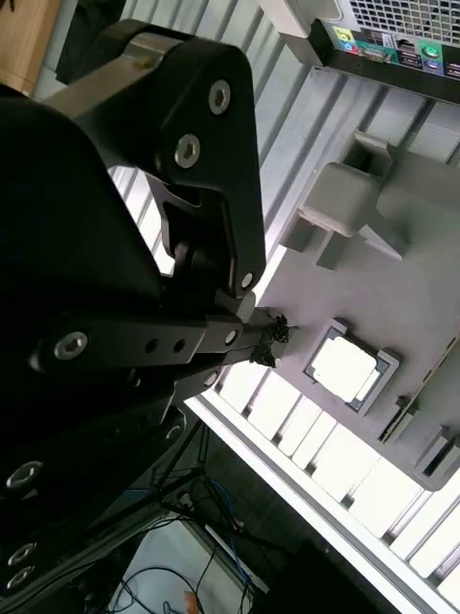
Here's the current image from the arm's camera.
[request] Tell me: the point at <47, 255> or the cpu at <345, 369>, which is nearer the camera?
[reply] The point at <47, 255>.
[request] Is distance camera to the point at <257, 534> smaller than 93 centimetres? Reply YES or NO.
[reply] NO.
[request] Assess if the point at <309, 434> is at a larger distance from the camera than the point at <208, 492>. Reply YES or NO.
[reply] NO.
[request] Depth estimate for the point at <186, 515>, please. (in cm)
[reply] 111.6 centimetres.
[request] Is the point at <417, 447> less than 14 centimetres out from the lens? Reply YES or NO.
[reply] NO.
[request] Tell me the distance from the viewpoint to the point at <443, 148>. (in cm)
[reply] 29.1 centimetres.
